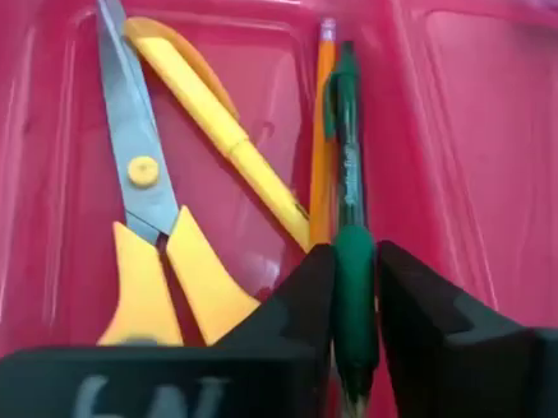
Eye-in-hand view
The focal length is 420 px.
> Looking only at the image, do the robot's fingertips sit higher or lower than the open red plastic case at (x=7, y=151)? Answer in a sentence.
The robot's fingertips are lower in the image.
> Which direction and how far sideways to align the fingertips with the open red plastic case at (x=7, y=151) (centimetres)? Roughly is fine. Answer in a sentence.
The lateral move that lines the hand up with the open red plastic case at (x=7, y=151) is 11 centimetres to the left.
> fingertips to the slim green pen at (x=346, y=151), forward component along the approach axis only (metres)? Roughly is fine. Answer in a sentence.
Depth-wise, along the approach, the slim green pen at (x=346, y=151) lies in front of the fingers by 0.02 metres.
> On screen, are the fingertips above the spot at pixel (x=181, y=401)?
Yes.
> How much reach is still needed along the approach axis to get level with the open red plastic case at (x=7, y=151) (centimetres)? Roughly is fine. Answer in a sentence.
The approach-axis offset between the TCP and the open red plastic case at (x=7, y=151) is 3 centimetres.
